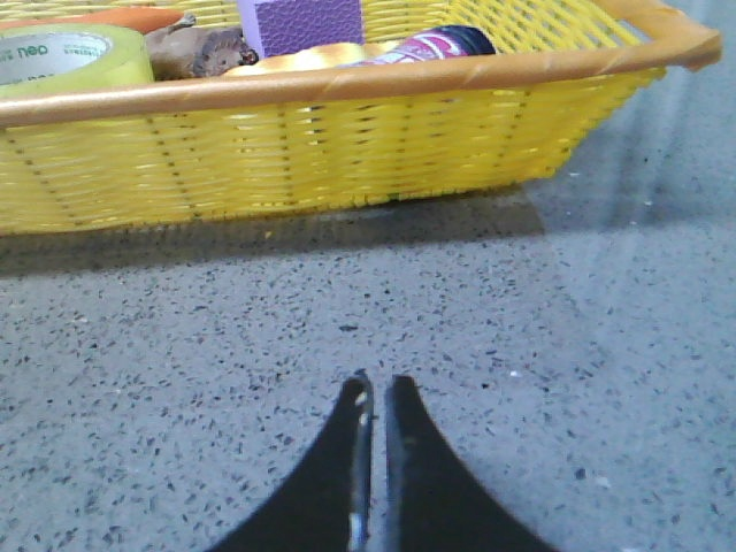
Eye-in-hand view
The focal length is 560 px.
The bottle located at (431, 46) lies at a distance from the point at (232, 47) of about 14cm.
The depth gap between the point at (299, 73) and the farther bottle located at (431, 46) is 7cm.
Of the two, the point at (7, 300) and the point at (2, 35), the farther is the point at (2, 35).
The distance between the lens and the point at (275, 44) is 31cm.
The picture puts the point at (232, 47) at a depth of 33cm.
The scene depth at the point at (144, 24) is 37cm.
